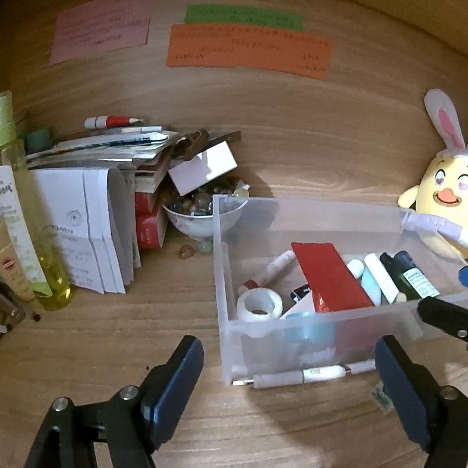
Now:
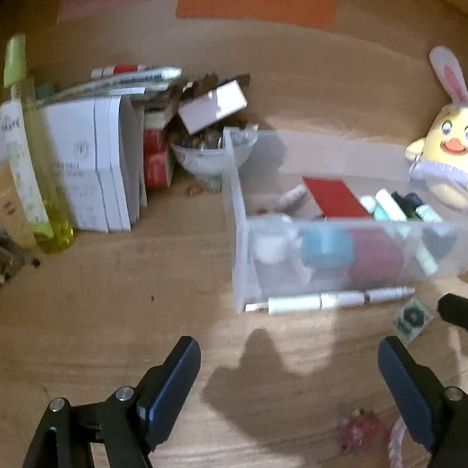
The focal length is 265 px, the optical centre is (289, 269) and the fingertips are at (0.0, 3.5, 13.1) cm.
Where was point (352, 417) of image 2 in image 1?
out of view
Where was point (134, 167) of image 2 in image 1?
[126, 233]
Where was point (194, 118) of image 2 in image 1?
[185, 180]
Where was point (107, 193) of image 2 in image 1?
[101, 259]
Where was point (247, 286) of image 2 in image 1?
[234, 362]
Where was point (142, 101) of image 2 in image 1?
[131, 168]
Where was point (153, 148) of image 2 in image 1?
[145, 210]
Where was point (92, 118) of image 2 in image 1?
[81, 187]
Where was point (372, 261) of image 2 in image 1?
[355, 333]
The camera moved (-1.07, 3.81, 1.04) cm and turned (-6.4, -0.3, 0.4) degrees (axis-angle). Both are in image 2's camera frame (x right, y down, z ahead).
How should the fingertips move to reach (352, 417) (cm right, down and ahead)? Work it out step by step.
Same point in image 1: out of view, so can't triangulate
Depth by eye ≈ 14.2 cm
Right of the camera ≈ 3.9 cm
Down from the camera ≈ 9.1 cm
From the fingertips = (right, down, depth) - fingertips = (3.9, 9.1, 14.2) - (0.0, 3.5, 13.1) = (3.9, 5.6, 1.1) cm
Between the fingers? no
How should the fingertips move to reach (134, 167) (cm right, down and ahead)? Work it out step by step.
Same point in image 1: (126, 233)
Lens distortion: too large to triangulate
Depth by eye ≈ 20.9 cm
Right of the camera ≈ -14.9 cm
Down from the camera ≈ -9.8 cm
From the fingertips = (right, down, depth) - fingertips = (-14.9, -9.8, 20.9) - (0.0, 3.5, 13.1) = (-14.9, -13.3, 7.8) cm
Between the fingers? no
